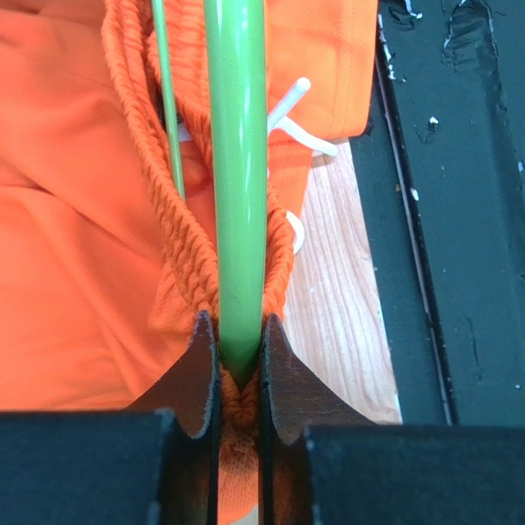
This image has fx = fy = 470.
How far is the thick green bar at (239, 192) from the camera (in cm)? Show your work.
Real size: about 1.0 cm
Endpoints: (216, 193), (265, 191)
Apparent size = sqrt((265 - 216)^2 + (193 - 191)^2) = 49 px
Depth = focal length * real size / apparent size = 470 * 1.0 / 49 = 9.6 cm
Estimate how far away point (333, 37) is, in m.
0.272
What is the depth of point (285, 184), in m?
0.282
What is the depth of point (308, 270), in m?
0.286
